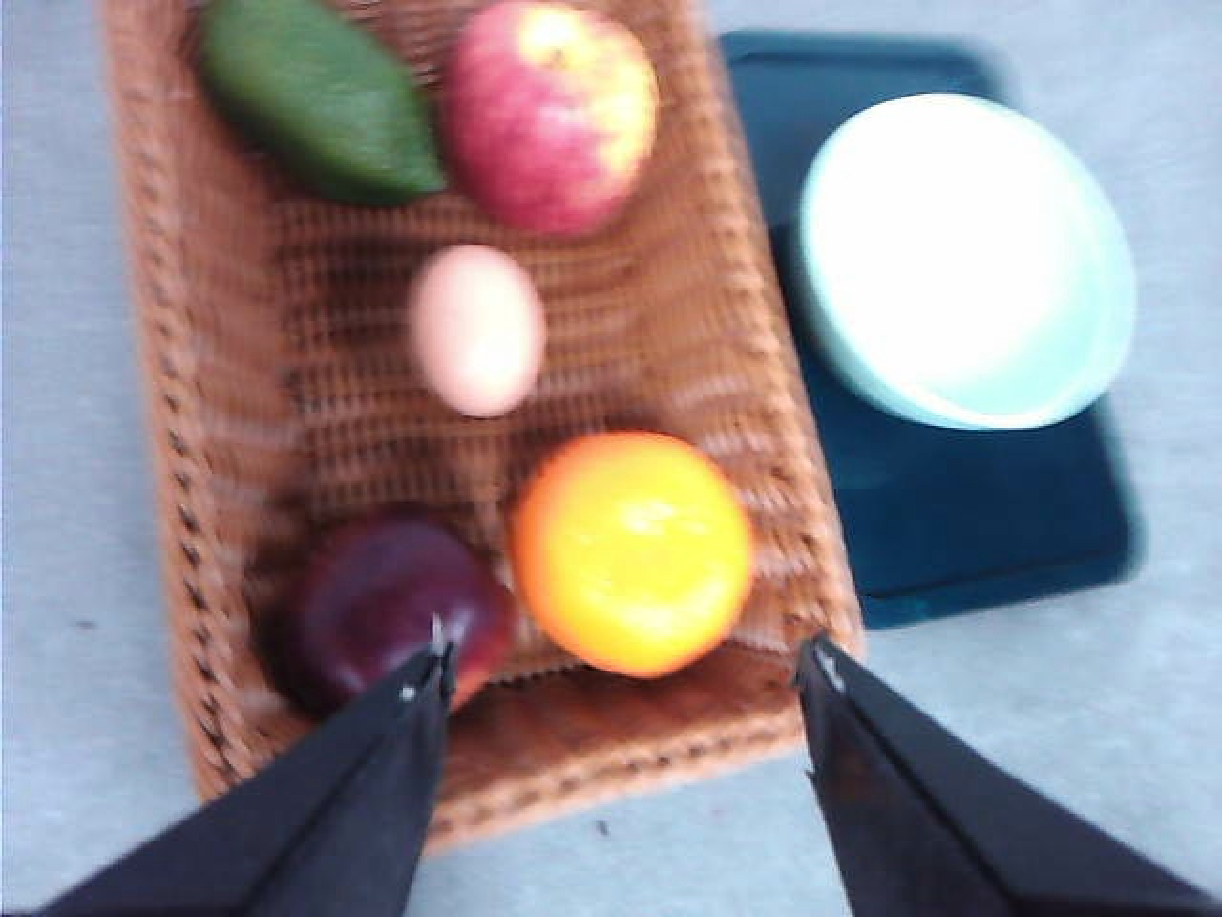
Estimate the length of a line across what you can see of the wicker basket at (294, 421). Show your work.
Physical size ≈ 19.8 cm
Endpoints: (153, 437), (795, 367)
Size in the image = √((795 - 153)² + (437 - 367)²) = 646 px
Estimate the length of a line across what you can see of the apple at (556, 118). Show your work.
Physical size ≈ 7.2 cm
Endpoints: (442, 96), (652, 138)
Size in the image = √((652 - 442)² + (138 - 96)²) = 214 px
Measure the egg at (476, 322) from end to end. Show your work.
Physical size ≈ 5.9 cm
Endpoints: (476, 245), (476, 417)
Size in the image = 417 - 245 = 172 px
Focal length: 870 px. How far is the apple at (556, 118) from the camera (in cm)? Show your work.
Distance = focal length × physical size / size in the image = 870 × 7.2 / 214 = 29.3 cm
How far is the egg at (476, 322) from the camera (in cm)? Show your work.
Distance = focal length × physical size / size in the image = 870 × 5.9 / 172 = 29.8 cm
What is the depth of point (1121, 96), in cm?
46.9
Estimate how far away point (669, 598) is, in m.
0.260
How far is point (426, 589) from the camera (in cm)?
24.1
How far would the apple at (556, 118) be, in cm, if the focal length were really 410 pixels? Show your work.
Distance = focal length × physical size / size in the image = 410 × 7.2 / 214 = 13.8 cm
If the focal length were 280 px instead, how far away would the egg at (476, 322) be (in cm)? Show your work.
Distance = focal length × physical size / size in the image = 280 × 5.9 / 172 = 9.6 cm
